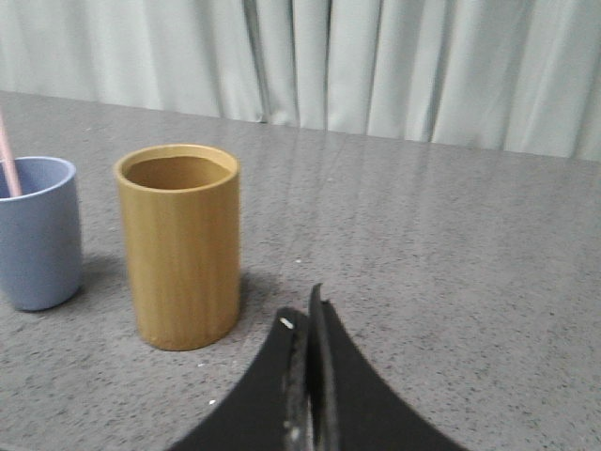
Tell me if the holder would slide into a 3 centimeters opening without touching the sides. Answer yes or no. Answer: No.
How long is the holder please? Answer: 15.1 centimeters.
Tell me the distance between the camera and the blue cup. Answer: Looks like 33.3 centimeters.
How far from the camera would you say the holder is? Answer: I'd estimate 29.9 centimeters.
